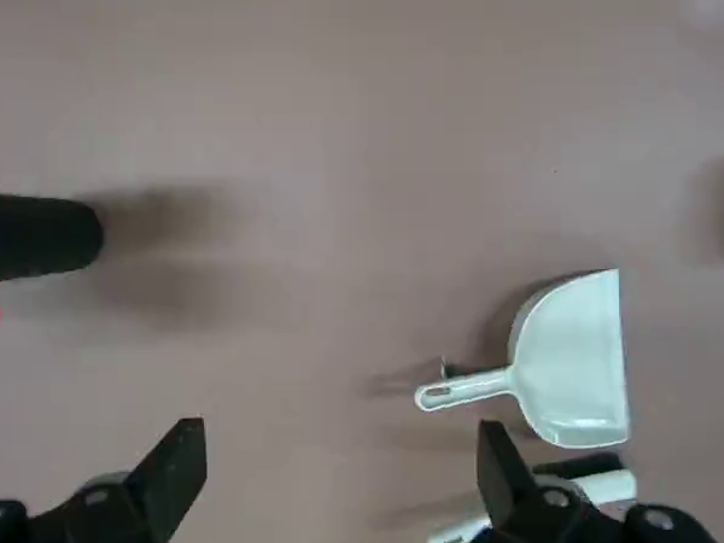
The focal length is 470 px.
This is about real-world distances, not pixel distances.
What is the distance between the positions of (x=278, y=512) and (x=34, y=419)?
0.363 meters

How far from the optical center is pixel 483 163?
603 millimetres

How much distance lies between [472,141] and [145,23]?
43.9cm

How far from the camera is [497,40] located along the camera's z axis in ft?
1.922

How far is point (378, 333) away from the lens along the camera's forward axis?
62.8 cm

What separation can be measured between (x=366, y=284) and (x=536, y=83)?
0.337m

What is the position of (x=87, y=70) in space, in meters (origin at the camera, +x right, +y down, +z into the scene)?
(-0.351, -0.257, 0.602)

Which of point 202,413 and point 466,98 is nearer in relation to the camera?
point 466,98

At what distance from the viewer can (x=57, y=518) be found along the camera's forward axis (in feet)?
0.324

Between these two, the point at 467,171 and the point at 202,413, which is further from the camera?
the point at 202,413

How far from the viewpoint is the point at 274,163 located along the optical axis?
0.610 metres

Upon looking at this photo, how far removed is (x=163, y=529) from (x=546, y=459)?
0.635 metres

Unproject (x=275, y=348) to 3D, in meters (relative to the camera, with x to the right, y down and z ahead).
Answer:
(-0.116, 0.104, 0.634)

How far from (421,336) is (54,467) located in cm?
54.7

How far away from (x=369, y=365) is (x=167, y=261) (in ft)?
0.998

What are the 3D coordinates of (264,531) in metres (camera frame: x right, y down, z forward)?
(-0.138, 0.370, 0.659)

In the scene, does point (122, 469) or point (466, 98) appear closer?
point (466, 98)

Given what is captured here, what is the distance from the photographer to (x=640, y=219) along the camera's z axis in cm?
60.5

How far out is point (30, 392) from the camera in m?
0.648

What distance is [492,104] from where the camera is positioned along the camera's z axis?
59.5 cm

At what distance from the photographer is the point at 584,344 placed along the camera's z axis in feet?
2.039
